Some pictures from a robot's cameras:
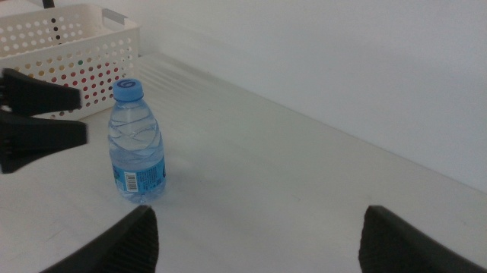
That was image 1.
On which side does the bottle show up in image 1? left
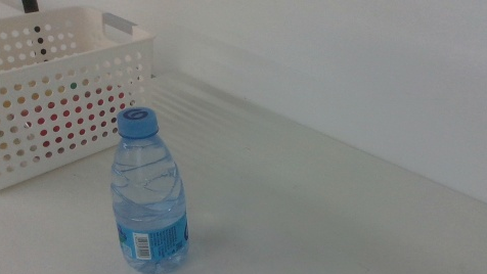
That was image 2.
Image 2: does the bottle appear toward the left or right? left
